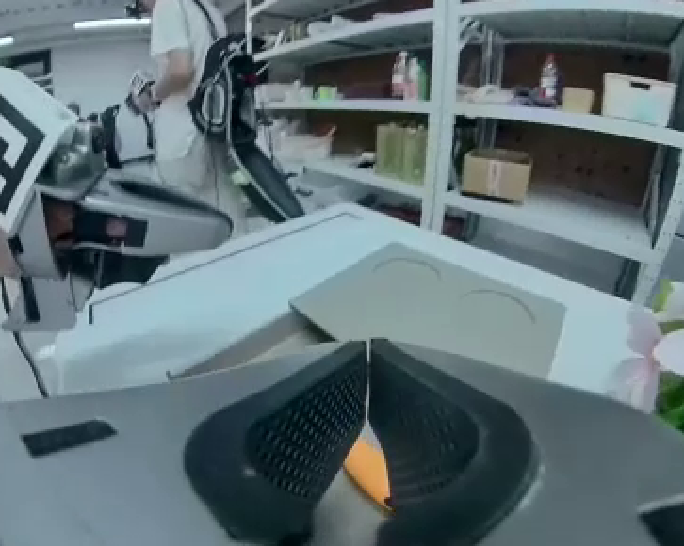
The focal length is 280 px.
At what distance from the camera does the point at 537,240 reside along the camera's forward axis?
1478 millimetres

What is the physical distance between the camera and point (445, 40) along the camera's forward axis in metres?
0.885

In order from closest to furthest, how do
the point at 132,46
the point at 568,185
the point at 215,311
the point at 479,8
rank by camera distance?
1. the point at 215,311
2. the point at 479,8
3. the point at 568,185
4. the point at 132,46

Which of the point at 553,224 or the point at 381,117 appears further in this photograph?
the point at 381,117

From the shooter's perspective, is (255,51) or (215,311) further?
(255,51)

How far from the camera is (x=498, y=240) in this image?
167.6cm

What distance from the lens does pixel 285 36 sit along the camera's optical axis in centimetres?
183.0

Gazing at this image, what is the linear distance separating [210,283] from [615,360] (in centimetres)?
52.9

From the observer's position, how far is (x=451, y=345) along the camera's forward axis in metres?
0.242

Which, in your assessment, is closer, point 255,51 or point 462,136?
point 462,136

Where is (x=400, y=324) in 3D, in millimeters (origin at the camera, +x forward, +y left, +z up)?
(267, -54, -49)

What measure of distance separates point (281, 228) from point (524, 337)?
1.518ft

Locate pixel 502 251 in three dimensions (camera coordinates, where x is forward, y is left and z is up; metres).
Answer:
(1.589, -0.971, 0.100)

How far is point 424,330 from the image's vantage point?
0.259 meters

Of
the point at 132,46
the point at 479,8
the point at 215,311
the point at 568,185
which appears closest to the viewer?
the point at 215,311

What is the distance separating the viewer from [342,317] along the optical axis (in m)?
0.279

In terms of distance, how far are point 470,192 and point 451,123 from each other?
13.49 inches

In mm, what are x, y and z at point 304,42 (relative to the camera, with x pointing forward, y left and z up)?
(1473, 282, 1485)

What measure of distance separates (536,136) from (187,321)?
5.823ft

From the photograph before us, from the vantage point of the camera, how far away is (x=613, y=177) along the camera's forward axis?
1.057 metres

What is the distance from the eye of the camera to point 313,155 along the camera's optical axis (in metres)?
1.924

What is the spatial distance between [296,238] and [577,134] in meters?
1.579

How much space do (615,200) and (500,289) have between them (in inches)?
58.89
